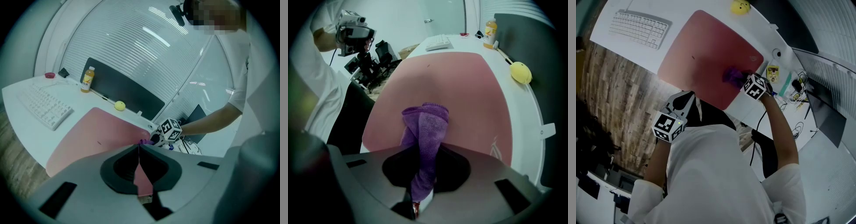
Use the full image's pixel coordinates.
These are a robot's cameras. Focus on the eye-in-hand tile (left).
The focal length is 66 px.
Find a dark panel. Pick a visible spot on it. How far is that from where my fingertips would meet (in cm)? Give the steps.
Where the fingertips would meet: pixel (143, 142), depth ~ 11.0 cm
Dark panel: pixel (127, 90), depth ~ 52.7 cm
Ahead = object depth - fingertip depth = 52.7 - 11.0 = 41.7 cm
Right of the fingertips ~ -10.0 cm
Down from the fingertips ~ -23.9 cm
Distance = sqrt(ahead**2 + right**2 + down**2) = sqrt(41.7**2 + (-10.0)**2 + (-23.9)**2) = 49.1 cm
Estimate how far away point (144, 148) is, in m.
0.090
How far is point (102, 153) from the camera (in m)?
0.067
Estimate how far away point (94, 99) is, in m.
0.434
